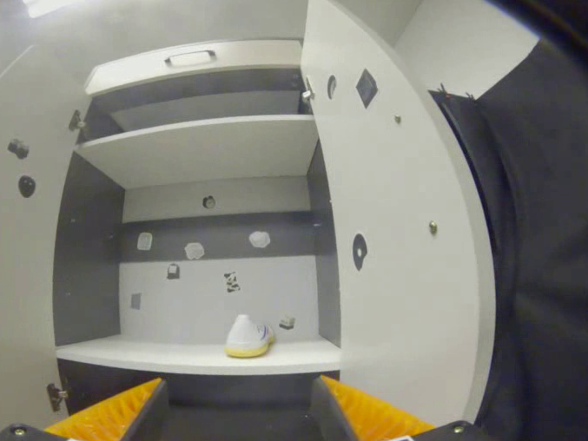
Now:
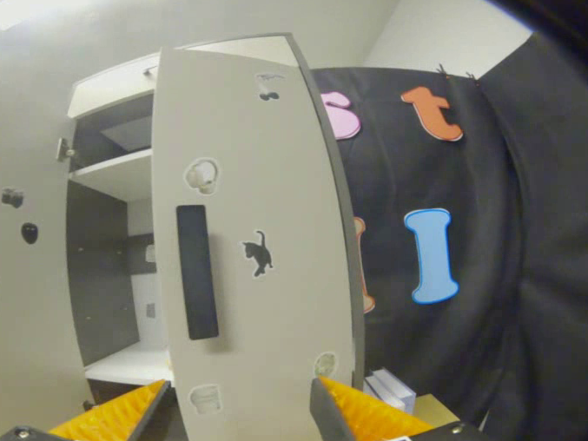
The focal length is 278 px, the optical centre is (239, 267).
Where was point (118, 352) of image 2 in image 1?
[95, 340]
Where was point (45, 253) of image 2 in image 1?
[38, 211]
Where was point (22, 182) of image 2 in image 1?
[30, 138]
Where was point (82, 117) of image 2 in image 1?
[99, 95]
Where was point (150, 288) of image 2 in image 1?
[139, 278]
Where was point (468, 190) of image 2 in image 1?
hidden
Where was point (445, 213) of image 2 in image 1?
hidden
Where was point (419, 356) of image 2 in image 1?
hidden
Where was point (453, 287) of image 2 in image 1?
hidden
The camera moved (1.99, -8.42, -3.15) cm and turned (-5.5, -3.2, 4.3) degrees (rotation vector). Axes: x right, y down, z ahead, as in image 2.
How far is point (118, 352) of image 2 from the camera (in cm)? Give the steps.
Same point in image 1: (95, 340)
Lens distortion: too large to triangulate
Estimated depth: about 62.1 cm
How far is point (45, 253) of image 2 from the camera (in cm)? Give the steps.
Same point in image 1: (38, 211)
Lens distortion: too large to triangulate
Estimated depth: about 40.5 cm
